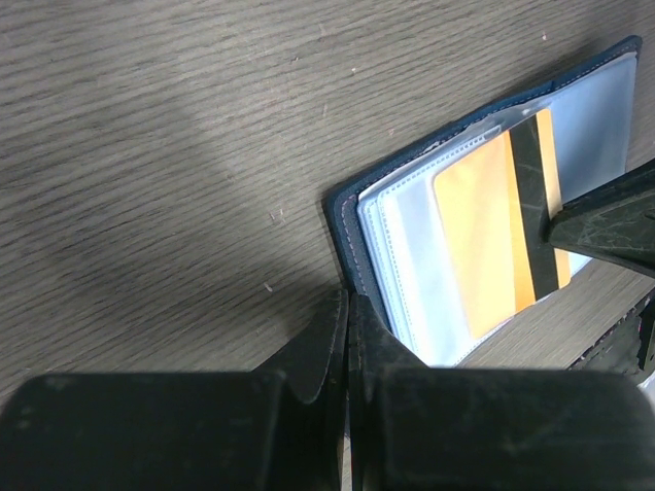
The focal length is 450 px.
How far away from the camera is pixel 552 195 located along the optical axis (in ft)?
0.571

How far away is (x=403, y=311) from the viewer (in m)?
0.158

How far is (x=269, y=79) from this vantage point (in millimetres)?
113

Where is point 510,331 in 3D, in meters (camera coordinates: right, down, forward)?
(0.095, 0.045, 0.225)

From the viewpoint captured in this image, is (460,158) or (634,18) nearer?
(460,158)

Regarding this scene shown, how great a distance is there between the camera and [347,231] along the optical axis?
13.7 cm

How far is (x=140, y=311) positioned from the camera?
0.117 meters

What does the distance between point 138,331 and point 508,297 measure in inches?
5.68

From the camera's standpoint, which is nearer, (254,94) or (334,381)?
(334,381)

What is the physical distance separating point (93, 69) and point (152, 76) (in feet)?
0.038

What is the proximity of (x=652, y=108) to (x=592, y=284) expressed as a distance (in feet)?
0.342

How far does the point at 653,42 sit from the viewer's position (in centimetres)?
20.3

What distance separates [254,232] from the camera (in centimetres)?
12.6

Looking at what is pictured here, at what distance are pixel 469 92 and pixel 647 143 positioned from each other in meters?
0.155

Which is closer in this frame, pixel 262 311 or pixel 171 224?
pixel 171 224

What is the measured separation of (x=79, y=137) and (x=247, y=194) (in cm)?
4.0

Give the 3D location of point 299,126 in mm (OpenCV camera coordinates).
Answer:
(-8, -33, 122)

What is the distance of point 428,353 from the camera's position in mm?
173

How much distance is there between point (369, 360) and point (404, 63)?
0.300ft

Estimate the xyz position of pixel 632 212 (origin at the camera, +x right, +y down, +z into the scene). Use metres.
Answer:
(0.114, -0.012, 0.159)

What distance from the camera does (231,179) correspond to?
117 millimetres

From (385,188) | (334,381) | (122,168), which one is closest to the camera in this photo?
(334,381)

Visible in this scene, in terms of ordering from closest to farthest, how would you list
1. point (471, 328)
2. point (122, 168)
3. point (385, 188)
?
point (122, 168)
point (385, 188)
point (471, 328)
